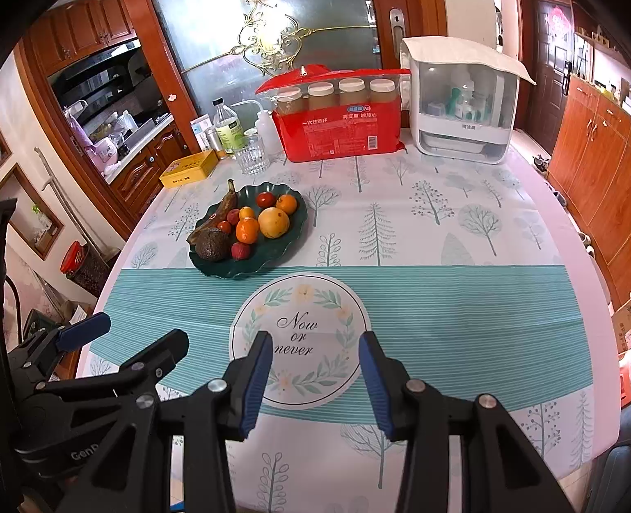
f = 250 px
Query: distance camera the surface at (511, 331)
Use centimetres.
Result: Roughly 26.5 centimetres.
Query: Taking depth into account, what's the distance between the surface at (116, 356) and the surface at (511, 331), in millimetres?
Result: Roughly 688 millimetres.
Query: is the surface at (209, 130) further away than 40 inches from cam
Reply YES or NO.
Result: NO.
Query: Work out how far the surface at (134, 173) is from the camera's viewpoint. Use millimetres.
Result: Roughly 1235 millimetres.
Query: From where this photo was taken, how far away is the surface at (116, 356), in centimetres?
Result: Roughly 35.2 centimetres.
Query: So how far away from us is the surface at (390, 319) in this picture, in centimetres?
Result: Roughly 32.1 centimetres.
